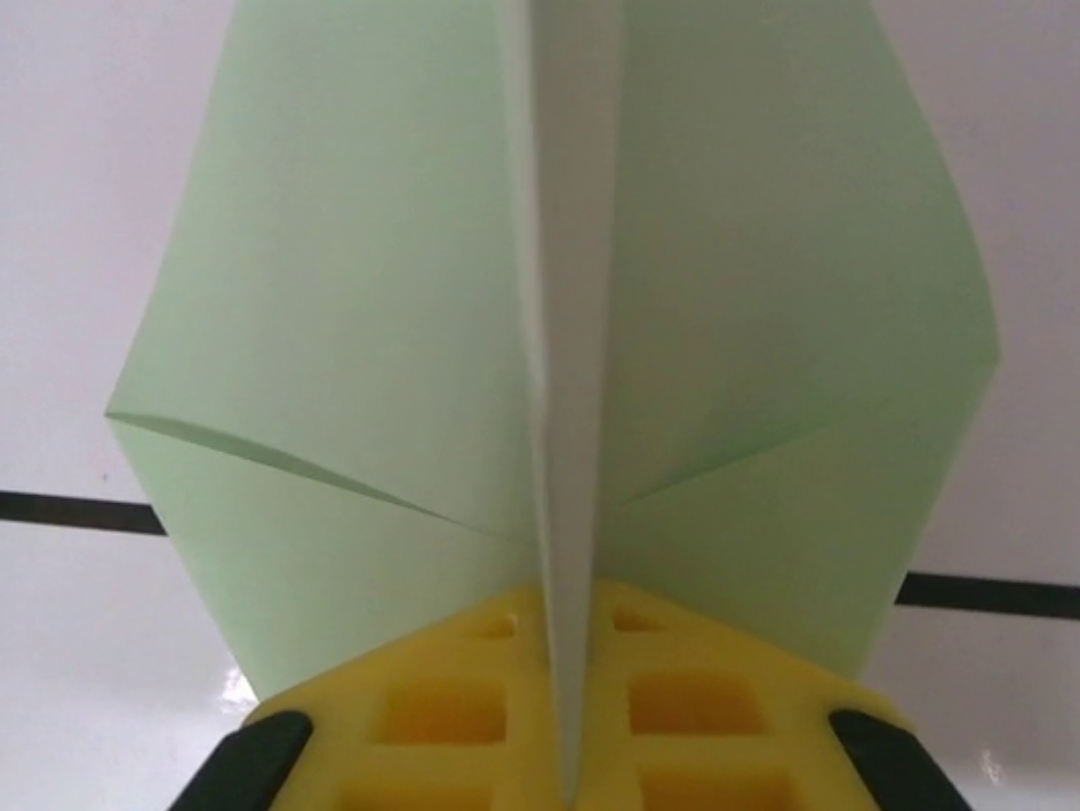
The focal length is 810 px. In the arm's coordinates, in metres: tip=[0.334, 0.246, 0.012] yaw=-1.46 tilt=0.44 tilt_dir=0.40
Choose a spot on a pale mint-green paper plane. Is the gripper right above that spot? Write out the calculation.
Pale mint-green paper plane: at (756, 280)
Spot straight below the gripper: (569, 618)
Offset right in the picture ~ 0.022 m
Offset up in the picture ~ 0.040 m
Picture right, in the arm's axes = (cos(yaw), sin(yaw)) = (cos(-1.46), sin(-1.46)) = (0.111, -0.994)
Picture up, in the arm's axes = (-sin(yaw), cos(yaw)) = (0.994, 0.111)
Move = offset right * picture right + offset up * picture up = 0.022 * (0.111, -0.994) + 0.040 * (0.994, 0.111) = (0.042, -0.017) m
Target = tip + move = (0.334, 0.246) + (0.042, -0.017) = (0.376, 0.229) m
Length of the move = sqrt(0.042**2 + (-0.017)**2) = 0.045 m
Lined up (within 0.02 m)? 0.045 >= 0.02, so no
